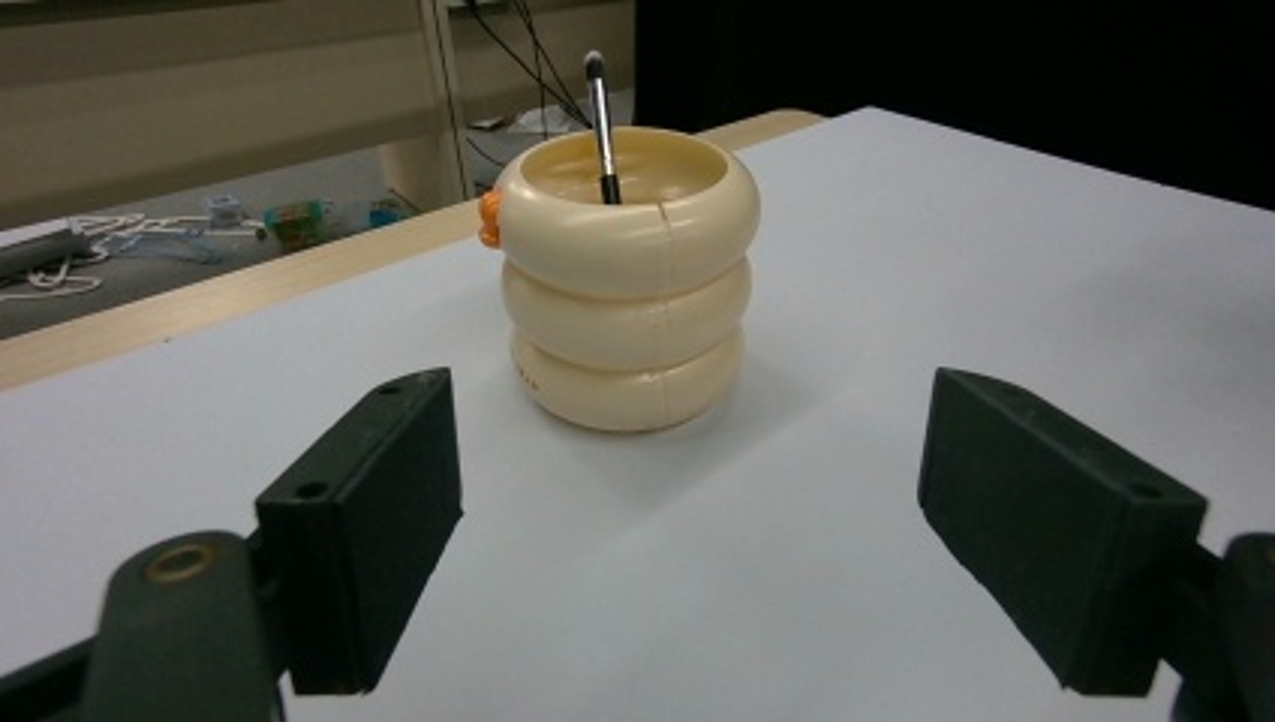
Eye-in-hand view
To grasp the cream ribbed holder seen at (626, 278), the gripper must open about 95 millimeters.
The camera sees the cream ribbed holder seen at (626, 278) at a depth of 219 millimeters.
